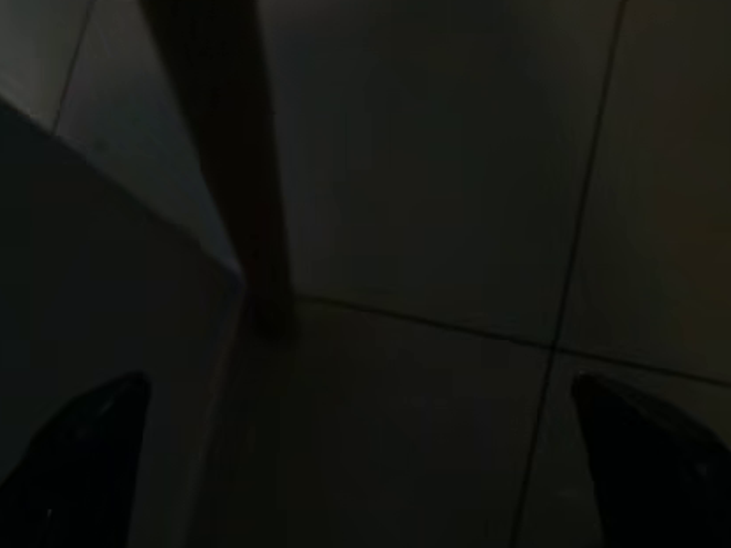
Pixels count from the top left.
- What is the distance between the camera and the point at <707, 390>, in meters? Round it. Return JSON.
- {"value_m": 0.63}
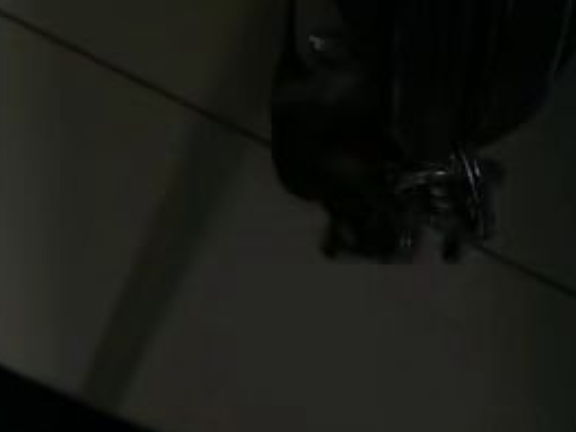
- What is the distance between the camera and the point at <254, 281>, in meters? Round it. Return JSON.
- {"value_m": 0.68}
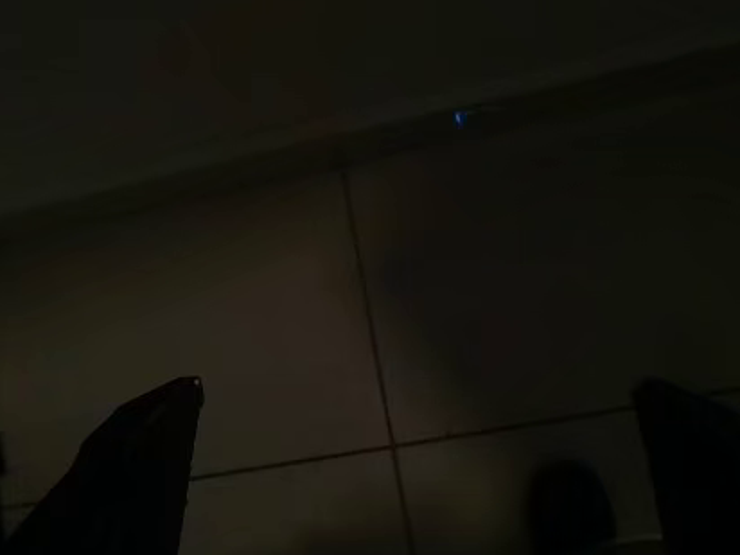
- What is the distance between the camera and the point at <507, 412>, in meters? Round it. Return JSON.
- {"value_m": 0.62}
